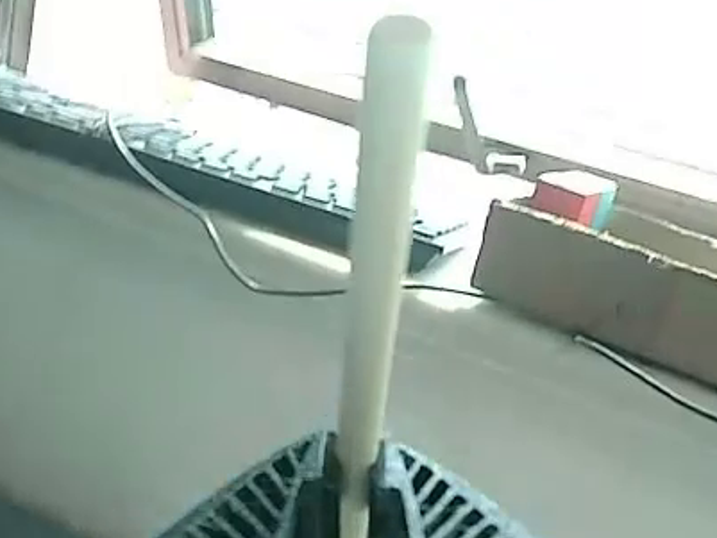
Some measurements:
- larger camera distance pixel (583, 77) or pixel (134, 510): pixel (583, 77)
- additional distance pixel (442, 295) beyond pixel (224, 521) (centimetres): 32
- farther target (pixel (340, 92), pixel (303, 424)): pixel (340, 92)
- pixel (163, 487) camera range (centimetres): 57
